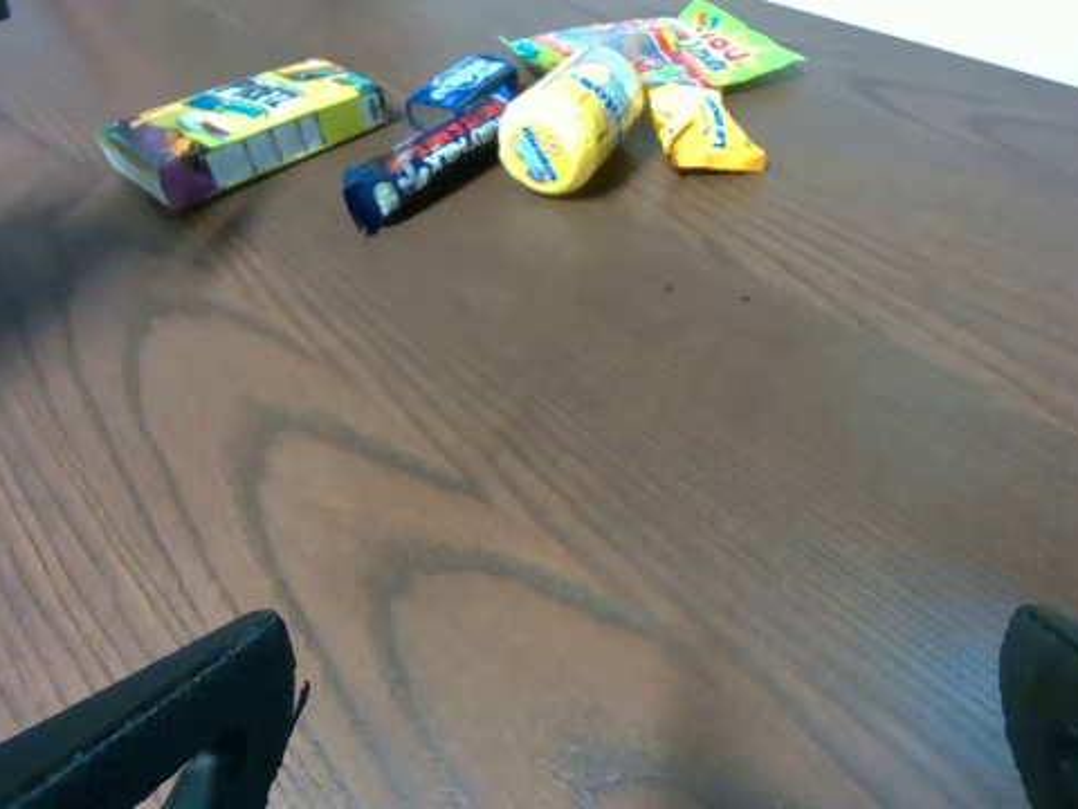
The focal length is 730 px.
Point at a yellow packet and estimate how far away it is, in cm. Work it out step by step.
Location: (704, 138)
Edge pixels: (706, 88), (706, 169)
Size in the image = 169 - 88 = 81 px
Actual size ≈ 5.0 cm
Depth = focal length × actual size / size in the image = 730 × 5.0 / 81 = 45.1 cm
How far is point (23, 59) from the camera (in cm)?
56.5
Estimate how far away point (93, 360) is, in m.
0.327
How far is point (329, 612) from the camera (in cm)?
24.3
